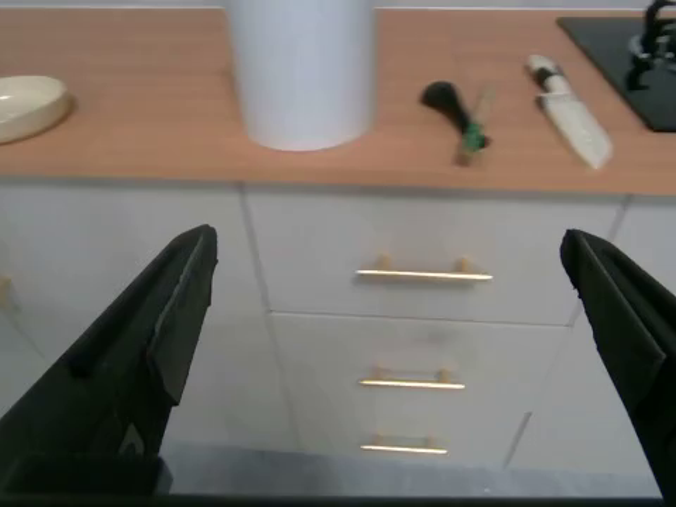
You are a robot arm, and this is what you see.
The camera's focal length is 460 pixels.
How far off is the point at (x=440, y=180) from whoever took this picture? (Unit: inches) Answer: 17.2 inches
How far off is the point at (x=204, y=117) from whoever took this picture? (Unit: inches) Answer: 20.6 inches
How far off is the point at (x=621, y=428) from whoever took this picture? (Unit: inches) Answer: 29.8 inches
How far off is the point at (x=24, y=38) from whoever took this picture? (Unit: inches) Answer: 30.1 inches
How far off is the point at (x=295, y=247) from whoever took this picture? (Unit: inches) Answer: 20.8 inches
How far off is the point at (x=518, y=227) from whoever took this picture? (Unit: inches) Answer: 18.8 inches
What distance is the point at (x=433, y=448) from the camera at? (Unit: inches) Answer: 34.0 inches
